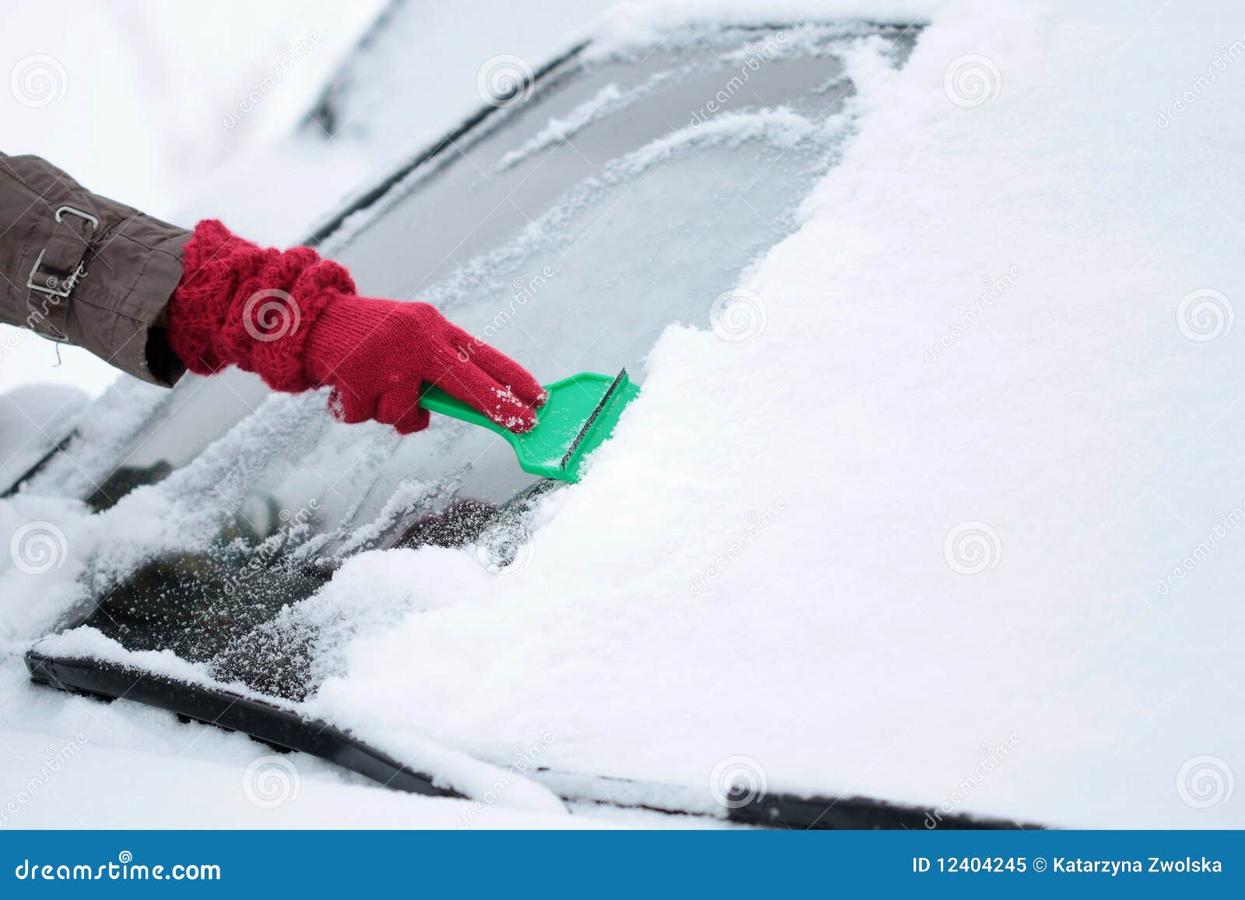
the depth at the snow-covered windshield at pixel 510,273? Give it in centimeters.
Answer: about 89.0 centimeters
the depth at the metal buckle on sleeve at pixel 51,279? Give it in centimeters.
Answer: about 73.6 centimeters
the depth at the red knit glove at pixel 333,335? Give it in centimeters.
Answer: about 72.8 centimeters
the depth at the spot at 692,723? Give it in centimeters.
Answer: about 58.8 centimeters
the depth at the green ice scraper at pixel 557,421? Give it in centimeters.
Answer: about 74.8 centimeters
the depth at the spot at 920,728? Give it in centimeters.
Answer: about 56.6 centimeters
